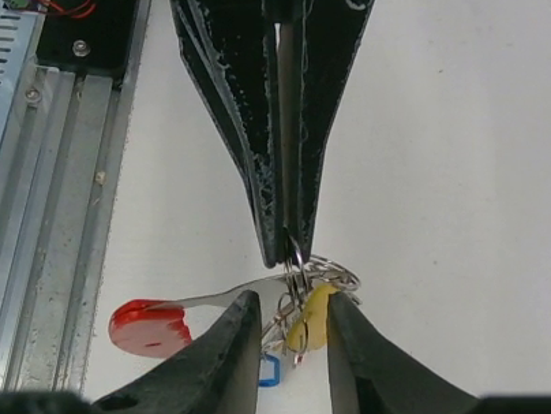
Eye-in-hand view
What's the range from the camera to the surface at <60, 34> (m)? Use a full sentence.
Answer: The surface at <60, 34> appears at a camera distance of 0.454 m.
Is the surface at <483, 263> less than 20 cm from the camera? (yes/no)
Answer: No
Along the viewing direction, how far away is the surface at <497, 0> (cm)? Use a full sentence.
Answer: The distance between the lens and the surface at <497, 0> is 55.7 cm.
